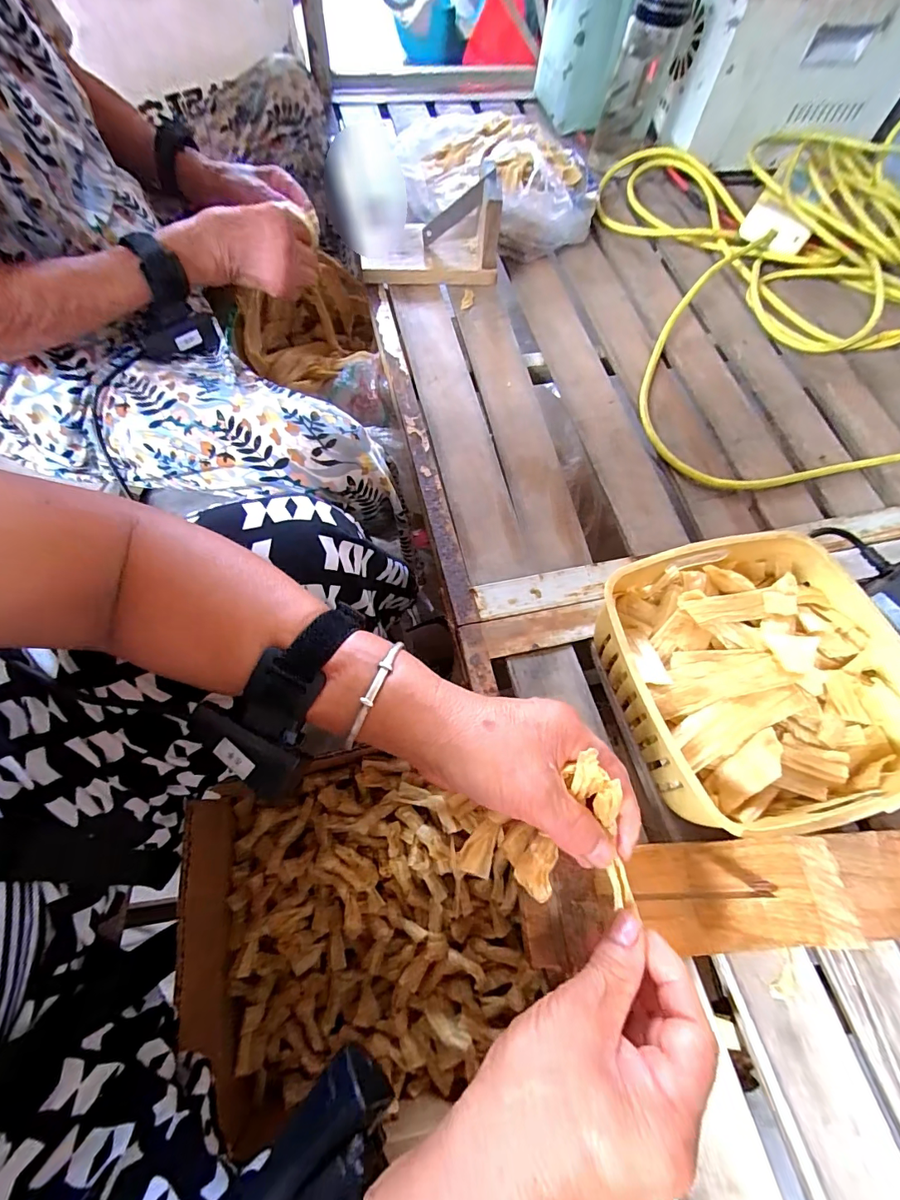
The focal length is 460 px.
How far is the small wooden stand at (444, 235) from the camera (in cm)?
53.1
